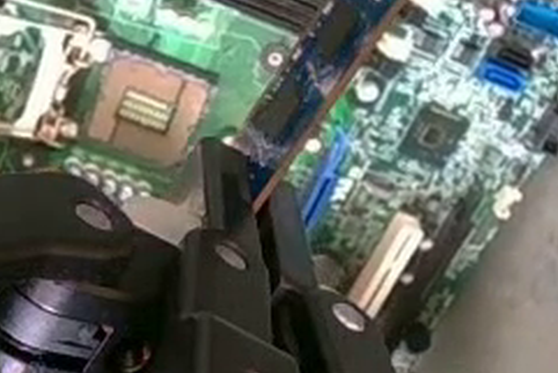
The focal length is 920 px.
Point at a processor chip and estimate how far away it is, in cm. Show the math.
Position in the image: (151, 103)
Endpoints: (98, 95), (198, 124)
Size in the image = sqrt((198 - 98)^2 + (124 - 95)^2) = 104 px
Physical size: about 4.0 cm
Distance = focal length * physical size / size in the image = 920 * 4.0 / 104 = 35.4 cm
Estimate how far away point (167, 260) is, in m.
0.12
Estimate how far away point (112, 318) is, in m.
0.12
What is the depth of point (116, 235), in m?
0.12
